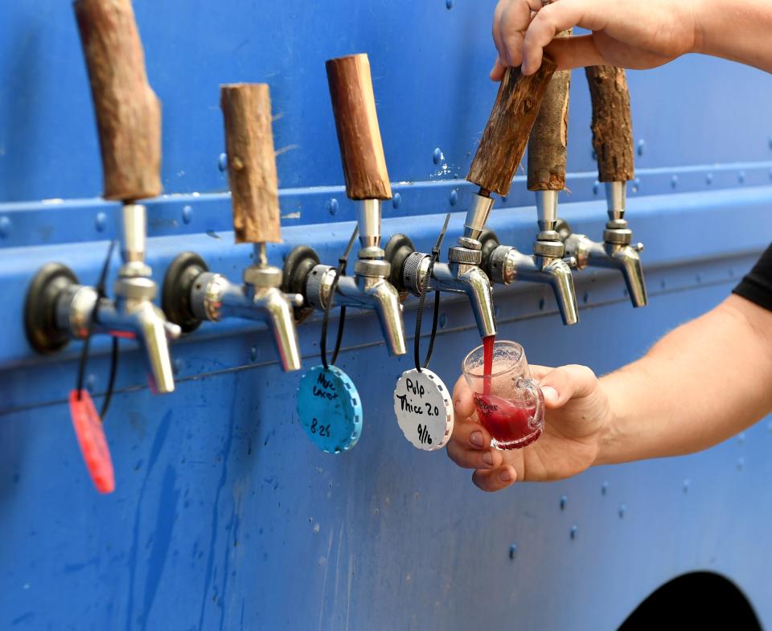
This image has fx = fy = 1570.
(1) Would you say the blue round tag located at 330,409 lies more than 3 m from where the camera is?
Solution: No
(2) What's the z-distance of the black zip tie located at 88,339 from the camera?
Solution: 1.053 m
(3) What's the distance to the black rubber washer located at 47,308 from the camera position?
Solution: 1.054 m
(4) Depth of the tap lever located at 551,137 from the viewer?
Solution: 1.352 m
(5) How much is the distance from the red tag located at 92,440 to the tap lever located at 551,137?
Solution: 0.515 m
